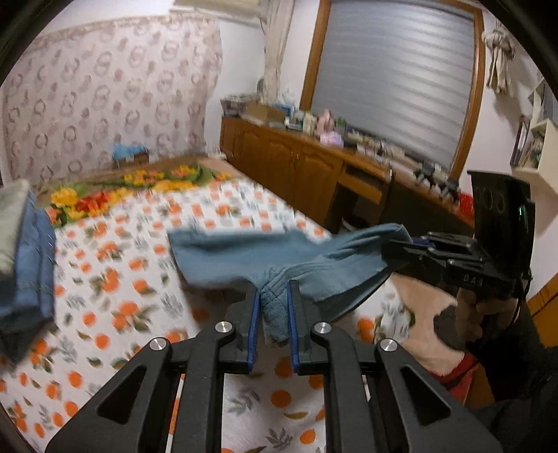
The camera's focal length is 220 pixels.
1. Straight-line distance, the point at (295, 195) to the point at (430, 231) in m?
1.15 meters
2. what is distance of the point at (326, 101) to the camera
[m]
1.66 meters
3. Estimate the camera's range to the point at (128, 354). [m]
0.17 meters
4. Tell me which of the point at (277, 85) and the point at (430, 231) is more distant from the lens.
the point at (277, 85)
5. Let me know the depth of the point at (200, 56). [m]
1.48 meters
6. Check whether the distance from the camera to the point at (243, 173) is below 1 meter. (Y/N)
N
